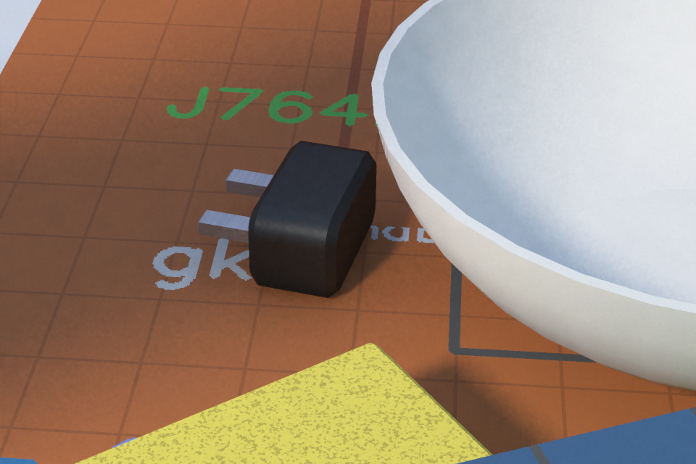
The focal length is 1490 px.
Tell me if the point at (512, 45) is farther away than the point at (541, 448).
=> Yes
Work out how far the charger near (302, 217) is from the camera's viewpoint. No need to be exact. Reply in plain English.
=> Its depth is about 0.39 m.
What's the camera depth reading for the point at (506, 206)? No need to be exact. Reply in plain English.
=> Estimated at 0.42 m.
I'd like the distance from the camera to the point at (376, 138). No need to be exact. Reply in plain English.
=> 0.47 m from the camera.
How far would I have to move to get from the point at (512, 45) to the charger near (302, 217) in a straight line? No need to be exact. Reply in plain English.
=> It's about 0.10 m.
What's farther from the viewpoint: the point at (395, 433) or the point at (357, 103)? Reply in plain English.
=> The more distant is the point at (357, 103).
